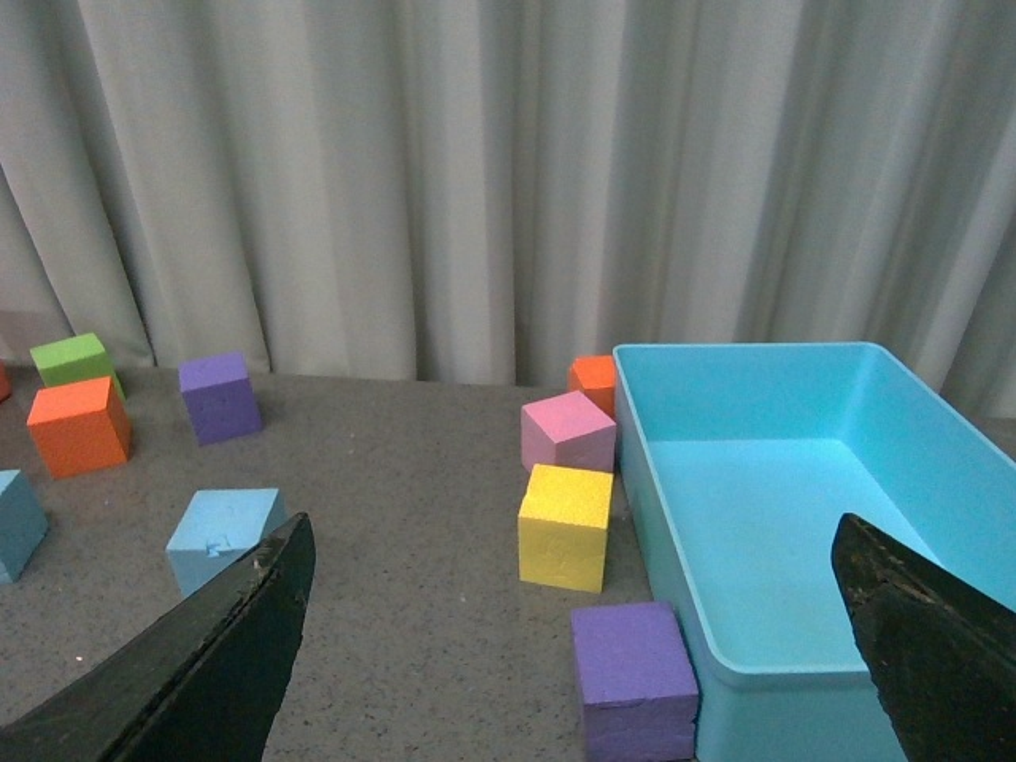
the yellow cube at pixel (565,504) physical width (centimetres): 6.0
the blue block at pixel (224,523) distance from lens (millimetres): 419
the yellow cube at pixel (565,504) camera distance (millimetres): 429
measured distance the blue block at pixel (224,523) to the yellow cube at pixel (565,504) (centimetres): 22.8
